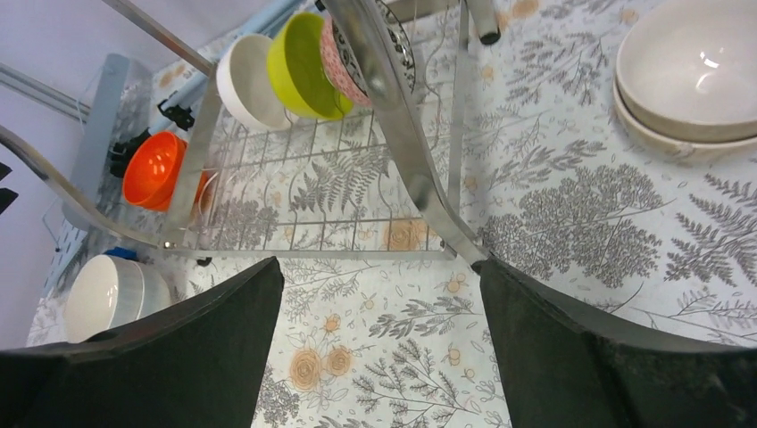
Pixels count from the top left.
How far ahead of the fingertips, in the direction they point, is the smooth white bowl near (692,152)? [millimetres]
119 mm.
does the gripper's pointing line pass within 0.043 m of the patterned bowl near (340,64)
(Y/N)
N.
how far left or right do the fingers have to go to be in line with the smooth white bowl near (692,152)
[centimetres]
Right by 21.0 cm.
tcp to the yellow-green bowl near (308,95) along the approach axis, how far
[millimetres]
265 mm.
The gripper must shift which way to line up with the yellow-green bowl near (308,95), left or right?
Left.
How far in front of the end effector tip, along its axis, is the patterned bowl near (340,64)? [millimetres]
241 mm.
